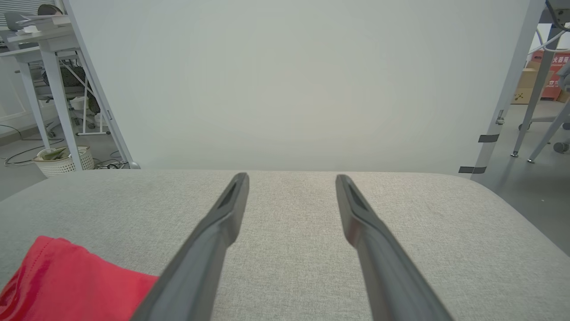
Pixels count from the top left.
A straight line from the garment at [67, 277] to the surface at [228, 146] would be 553 millimeters long.
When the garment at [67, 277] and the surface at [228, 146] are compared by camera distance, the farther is the surface at [228, 146].
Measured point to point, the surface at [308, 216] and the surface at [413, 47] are 456 millimeters apart.
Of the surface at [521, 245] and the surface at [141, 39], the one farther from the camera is the surface at [141, 39].
